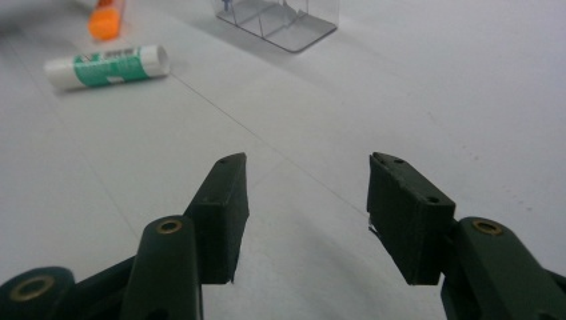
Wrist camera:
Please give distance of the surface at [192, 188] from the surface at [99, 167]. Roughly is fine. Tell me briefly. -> Measured in 3D, the distance from the surface at [192, 188] to the surface at [99, 167] is 3 in.
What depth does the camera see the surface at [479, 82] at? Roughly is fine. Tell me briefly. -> In this image, the depth of the surface at [479, 82] is roughly 8 in.
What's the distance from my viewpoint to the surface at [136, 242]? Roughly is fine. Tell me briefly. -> Measured from the camera, the surface at [136, 242] is 6 in away.
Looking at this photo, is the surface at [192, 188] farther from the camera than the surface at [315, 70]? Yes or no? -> no
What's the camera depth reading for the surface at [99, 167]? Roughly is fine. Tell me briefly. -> The distance from the camera to the surface at [99, 167] is 8 in.
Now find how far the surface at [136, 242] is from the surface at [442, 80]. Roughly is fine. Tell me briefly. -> The straight-line distance between the surface at [442, 80] and the surface at [136, 242] is 9 in.
